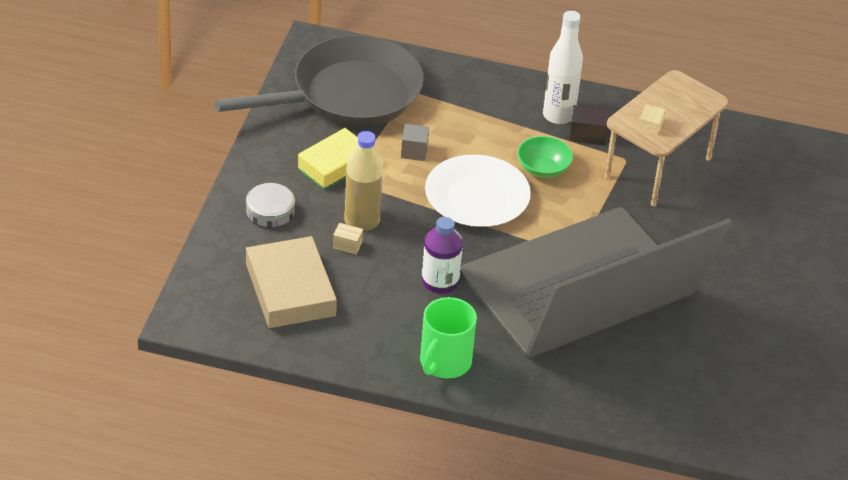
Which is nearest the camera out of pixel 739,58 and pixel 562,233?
pixel 562,233
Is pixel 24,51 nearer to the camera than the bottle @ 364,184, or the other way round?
bottle @ 364,184
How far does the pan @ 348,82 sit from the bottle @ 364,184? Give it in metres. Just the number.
0.41
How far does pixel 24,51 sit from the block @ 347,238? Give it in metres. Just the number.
1.98
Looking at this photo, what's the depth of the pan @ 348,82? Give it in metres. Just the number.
4.15
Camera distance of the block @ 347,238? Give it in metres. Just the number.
3.80
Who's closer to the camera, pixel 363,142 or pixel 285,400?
pixel 363,142
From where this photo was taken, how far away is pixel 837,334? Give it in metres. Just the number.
3.75
